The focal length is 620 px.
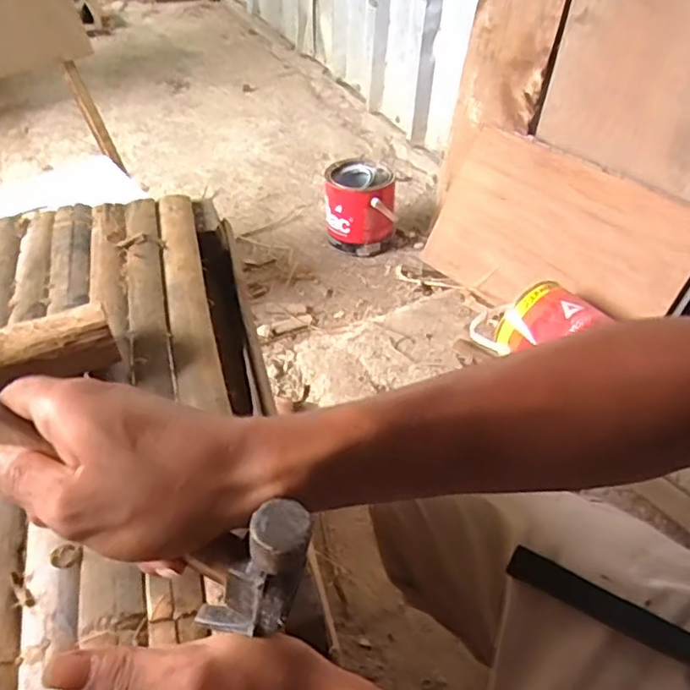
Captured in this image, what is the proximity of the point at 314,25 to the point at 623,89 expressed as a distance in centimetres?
136.2

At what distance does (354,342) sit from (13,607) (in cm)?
83.1

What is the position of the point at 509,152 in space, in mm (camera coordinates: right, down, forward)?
(301, -352, 1131)

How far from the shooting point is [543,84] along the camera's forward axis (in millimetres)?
1073

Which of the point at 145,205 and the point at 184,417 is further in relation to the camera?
the point at 145,205

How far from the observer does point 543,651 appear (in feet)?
1.453

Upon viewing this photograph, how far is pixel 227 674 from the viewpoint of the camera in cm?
25.8

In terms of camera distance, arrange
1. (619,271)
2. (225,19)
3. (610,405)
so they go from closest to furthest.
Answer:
1. (610,405)
2. (619,271)
3. (225,19)

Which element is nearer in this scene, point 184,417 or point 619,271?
point 184,417

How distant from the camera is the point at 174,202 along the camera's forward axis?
545mm

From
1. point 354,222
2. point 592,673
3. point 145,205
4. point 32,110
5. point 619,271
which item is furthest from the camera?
point 32,110

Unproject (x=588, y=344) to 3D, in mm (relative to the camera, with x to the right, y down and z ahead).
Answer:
(115, 0, 292)

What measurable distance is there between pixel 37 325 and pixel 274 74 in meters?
1.876

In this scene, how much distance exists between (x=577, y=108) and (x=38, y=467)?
3.433 ft

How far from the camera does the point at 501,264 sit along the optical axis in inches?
44.94

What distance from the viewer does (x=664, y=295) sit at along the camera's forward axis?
967mm

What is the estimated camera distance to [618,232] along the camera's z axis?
100.2 cm

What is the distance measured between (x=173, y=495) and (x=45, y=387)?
0.078 meters

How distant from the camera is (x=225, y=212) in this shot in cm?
146.9

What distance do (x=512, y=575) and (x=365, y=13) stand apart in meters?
1.652

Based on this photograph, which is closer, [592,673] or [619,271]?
[592,673]

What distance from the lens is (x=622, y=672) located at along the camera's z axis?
427 millimetres

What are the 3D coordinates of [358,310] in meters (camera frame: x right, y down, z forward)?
(0.027, -0.066, 1.196)
